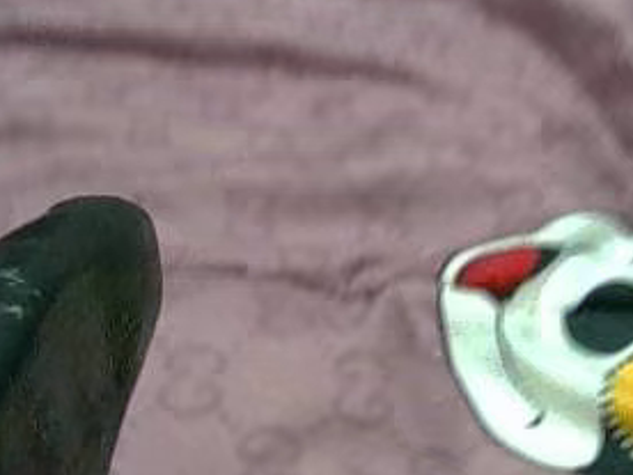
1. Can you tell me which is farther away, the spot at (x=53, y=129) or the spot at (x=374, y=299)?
The spot at (x=53, y=129)
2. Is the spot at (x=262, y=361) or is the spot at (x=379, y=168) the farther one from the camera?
The spot at (x=379, y=168)
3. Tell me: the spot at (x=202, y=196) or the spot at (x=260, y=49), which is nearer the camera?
The spot at (x=202, y=196)
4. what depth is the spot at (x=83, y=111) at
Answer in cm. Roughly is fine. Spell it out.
Twenty-seven centimetres
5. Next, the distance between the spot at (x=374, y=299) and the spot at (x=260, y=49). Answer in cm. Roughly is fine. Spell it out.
Ten centimetres
